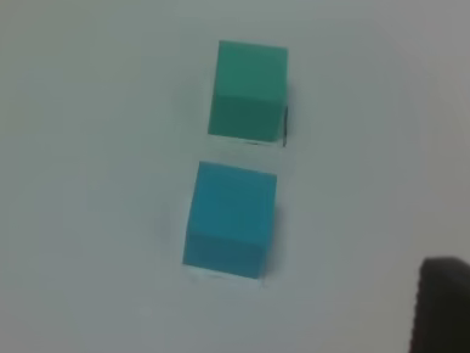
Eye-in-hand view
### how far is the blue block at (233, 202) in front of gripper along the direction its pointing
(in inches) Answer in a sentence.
Ignoring sideways offset, the blue block at (233, 202) is ahead of the fingertips along the gripper's axis by 8.6in.

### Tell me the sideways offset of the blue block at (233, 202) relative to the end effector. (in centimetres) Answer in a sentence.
The off-center distance of the blue block at (233, 202) from the gripper centerline is 4.9cm to the right.

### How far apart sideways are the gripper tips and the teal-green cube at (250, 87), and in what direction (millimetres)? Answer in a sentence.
The TCP must translate sideways to align with the teal-green cube at (250, 87), by 66mm to the right.

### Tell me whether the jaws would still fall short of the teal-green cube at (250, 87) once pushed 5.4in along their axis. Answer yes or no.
Yes.

